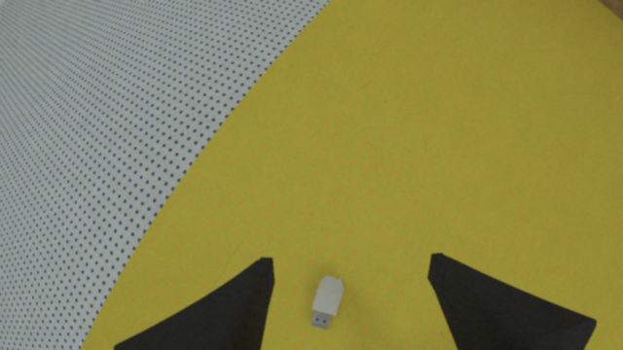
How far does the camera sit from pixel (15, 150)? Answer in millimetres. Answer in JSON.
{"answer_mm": 1165}

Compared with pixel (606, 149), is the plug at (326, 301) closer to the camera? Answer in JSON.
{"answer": true}

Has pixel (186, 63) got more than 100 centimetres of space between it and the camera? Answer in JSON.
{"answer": true}

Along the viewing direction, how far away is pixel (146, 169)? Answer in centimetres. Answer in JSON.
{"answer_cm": 110.9}

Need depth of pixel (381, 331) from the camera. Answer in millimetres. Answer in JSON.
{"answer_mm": 201}

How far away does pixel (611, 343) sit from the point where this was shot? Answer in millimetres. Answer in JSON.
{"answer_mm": 174}

